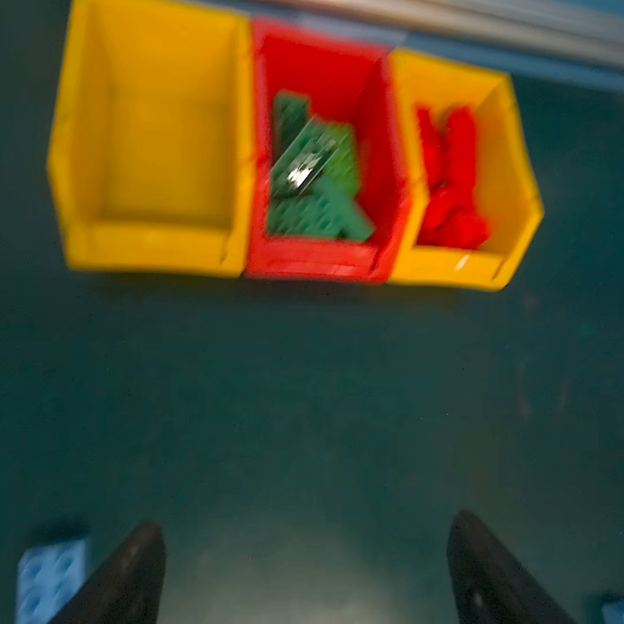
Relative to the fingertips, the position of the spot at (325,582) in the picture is lower.
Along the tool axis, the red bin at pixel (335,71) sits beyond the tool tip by 32 centimeters.
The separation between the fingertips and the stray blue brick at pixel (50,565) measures 21 centimeters.
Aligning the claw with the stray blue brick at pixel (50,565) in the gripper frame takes 14 centimeters left and 14 centimeters down.
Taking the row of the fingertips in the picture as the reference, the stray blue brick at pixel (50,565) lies below it.
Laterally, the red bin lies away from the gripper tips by 4 centimeters right.
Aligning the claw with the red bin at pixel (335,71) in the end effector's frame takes 4 centimeters right and 11 centimeters up.
